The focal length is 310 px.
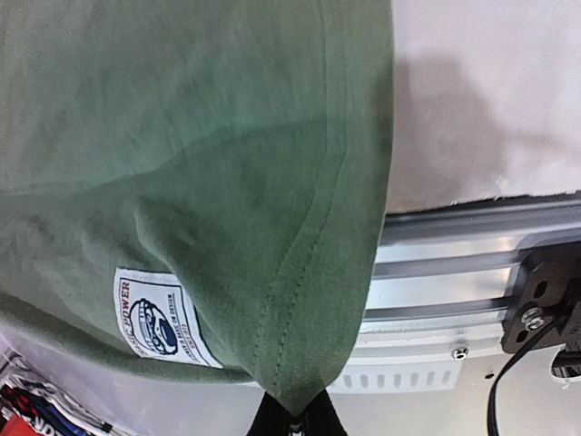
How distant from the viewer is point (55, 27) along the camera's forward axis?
100 mm

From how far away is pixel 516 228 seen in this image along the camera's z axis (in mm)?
108

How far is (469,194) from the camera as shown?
10.6 cm

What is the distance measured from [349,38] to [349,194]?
0.054 metres

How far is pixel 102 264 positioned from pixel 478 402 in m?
0.278

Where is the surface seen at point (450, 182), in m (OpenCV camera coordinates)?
(0.060, -0.013, 0.106)

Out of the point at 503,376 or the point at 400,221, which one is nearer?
the point at 400,221

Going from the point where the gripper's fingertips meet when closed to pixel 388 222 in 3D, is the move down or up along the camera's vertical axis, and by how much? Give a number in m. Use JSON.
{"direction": "up", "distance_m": 0.050}

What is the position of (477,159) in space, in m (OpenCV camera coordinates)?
(0.068, -0.021, 0.099)

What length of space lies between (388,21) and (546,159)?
0.079 metres

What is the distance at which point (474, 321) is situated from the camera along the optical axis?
13.7cm

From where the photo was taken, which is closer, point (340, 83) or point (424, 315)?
point (340, 83)

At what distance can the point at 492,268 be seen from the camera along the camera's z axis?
0.120 metres

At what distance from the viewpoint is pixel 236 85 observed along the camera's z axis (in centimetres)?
10.3

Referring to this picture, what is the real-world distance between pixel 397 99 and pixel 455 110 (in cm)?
2.1

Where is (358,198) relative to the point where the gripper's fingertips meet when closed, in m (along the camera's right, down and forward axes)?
(0.022, -0.059, 0.014)

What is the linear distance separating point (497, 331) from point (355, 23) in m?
0.162

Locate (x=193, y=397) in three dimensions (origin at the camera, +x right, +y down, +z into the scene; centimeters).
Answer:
(-9.5, 17.5, 25.6)

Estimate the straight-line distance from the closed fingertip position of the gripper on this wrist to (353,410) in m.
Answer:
0.033

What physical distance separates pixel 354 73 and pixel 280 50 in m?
0.026

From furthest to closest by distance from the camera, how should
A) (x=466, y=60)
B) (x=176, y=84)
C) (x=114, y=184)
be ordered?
(x=114, y=184) → (x=176, y=84) → (x=466, y=60)

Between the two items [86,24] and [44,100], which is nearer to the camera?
[86,24]

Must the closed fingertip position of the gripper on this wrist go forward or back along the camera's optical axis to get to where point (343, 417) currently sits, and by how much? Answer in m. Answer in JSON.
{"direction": "back", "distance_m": 0.031}

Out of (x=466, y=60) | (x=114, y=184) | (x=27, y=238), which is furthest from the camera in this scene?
(x=27, y=238)

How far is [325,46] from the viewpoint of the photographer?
90 mm

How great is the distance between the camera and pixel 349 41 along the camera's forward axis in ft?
0.289

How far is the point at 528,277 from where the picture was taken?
4.38 inches
